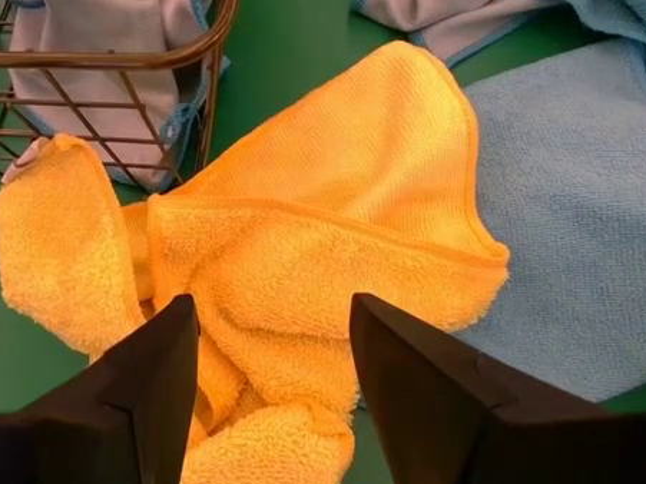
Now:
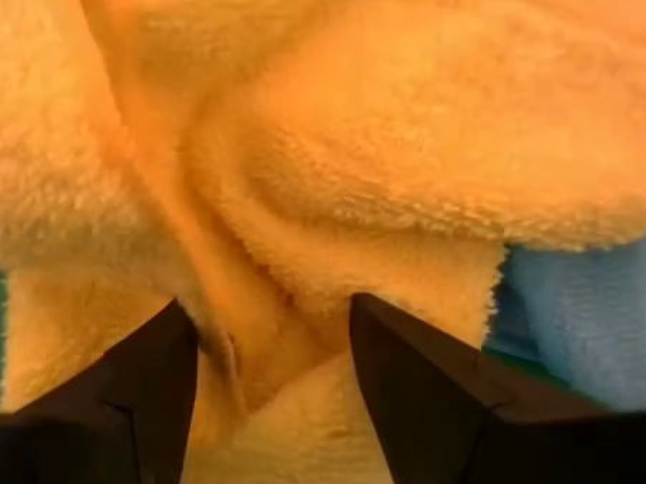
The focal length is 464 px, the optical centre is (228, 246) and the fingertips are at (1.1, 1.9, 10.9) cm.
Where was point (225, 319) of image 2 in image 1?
[206, 385]
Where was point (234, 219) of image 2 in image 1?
[211, 329]
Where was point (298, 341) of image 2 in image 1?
[250, 402]
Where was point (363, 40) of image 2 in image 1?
[268, 242]
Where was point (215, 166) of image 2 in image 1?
[201, 301]
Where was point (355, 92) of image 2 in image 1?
[265, 266]
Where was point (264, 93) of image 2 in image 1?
[224, 265]
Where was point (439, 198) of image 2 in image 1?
[308, 317]
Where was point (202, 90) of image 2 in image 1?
[194, 264]
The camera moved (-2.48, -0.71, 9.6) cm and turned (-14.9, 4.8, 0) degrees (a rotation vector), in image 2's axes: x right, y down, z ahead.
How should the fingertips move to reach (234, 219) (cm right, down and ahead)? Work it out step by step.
In image 1: (211, 329)
Lens distortion: small
Without the rotation = (211, 329) rotated by (14.9, -4.8, 0) degrees = (172, 207)
Shift in x = 172 - 234 = -62 px
Pixels from centre = 172 - 228 = -56 px
Depth = (focal length * move right - pixels from centre * move ahead) / shift = (464 * (-2.48) - (-56) * 9.6) / (-62) = (-1150.72 - (-537.6)) / (-62) = -613.12 / (-62) = 9.9 cm
Right of the camera = (x - centre x) * depth / focal length = (234 - 228) * 9.9 / 464 = 0.1 cm
Down from the camera = (y - centre y) * depth / focal length = (219 - 246) * 9.9 / 464 = -0.6 cm
From the fingertips = (right, down, depth) - fingertips = (0.1, -0.6, 9.9) - (1.1, 1.9, 10.9) = (-1.0, -2.5, -1.0) cm
Is that point where the fingertips would close? no
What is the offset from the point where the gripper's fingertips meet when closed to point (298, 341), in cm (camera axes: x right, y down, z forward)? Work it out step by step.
In image 1: (250, 402)
Lens distortion: small
Without the rotation = (250, 402) rotated by (14.9, -4.8, 0) degrees = (211, 276)
Shift in x = 211 - 298 = -87 px
Pixels from centre = 211 - 228 = -17 px
Depth = (focal length * move right - pixels from centre * move ahead) / shift = (464 * (-2.48) - (-17) * 9.6) / (-87) = (-1150.72 - (-163.2)) / (-87) = -987.52 / (-87) = 11.4 cm
Right of the camera = (x - centre x) * depth / focal length = (298 - 228) * 11.4 / 464 = 1.7 cm
Down from the camera = (y - centre y) * depth / focal length = (341 - 246) * 11.4 / 464 = 2.3 cm
From the fingertips = (right, down, depth) - fingertips = (1.7, 2.3, 11.4) - (1.1, 1.9, 10.9) = (0.6, 0.4, 0.5) cm
Is that point where the fingertips would close? yes
